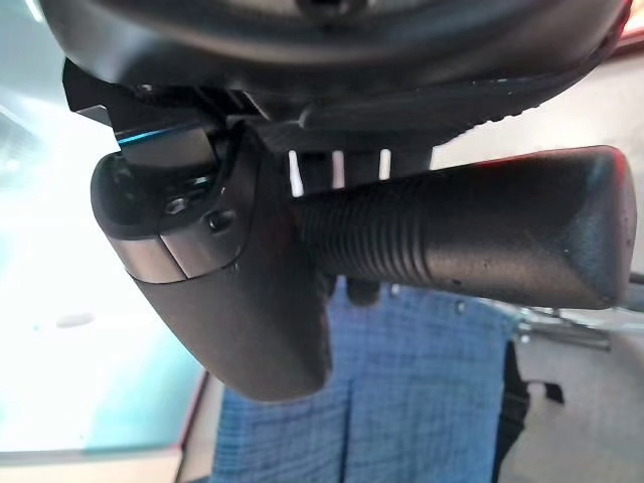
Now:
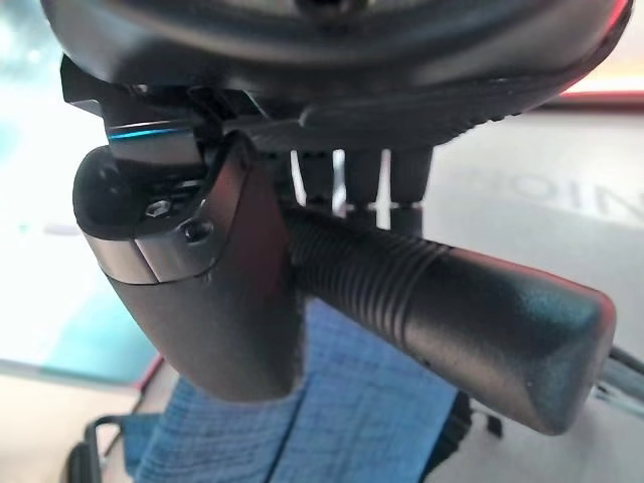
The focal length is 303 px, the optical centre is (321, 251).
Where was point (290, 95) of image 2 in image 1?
on the gripper
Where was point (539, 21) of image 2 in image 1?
on the gripper
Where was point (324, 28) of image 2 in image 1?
on the gripper
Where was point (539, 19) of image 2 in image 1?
on the gripper
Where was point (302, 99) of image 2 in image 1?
on the gripper
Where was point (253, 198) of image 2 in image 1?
on the gripper
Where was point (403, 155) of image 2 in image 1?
on the gripper
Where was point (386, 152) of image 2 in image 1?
on the gripper
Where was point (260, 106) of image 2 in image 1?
on the gripper
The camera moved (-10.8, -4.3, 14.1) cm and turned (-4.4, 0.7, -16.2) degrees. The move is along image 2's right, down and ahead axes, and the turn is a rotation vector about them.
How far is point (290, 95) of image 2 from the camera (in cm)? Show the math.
Match in image 1: it moves with the camera, so can't triangulate
Estimated depth ≈ 5.2 cm
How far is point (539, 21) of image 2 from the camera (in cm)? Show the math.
Match in image 1: it moves with the camera, so can't triangulate
Estimated depth ≈ 4.3 cm
